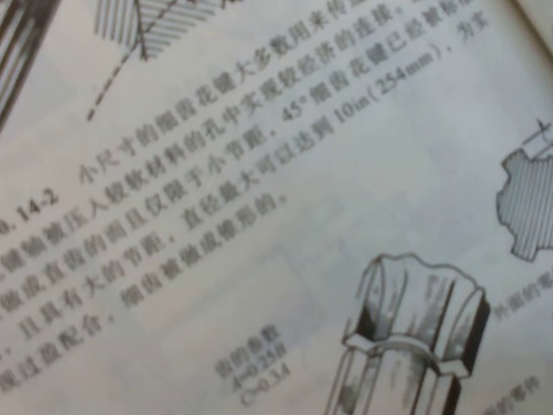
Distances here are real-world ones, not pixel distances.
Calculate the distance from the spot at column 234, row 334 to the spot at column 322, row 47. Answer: 42 millimeters
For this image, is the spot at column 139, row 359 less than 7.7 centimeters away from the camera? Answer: no
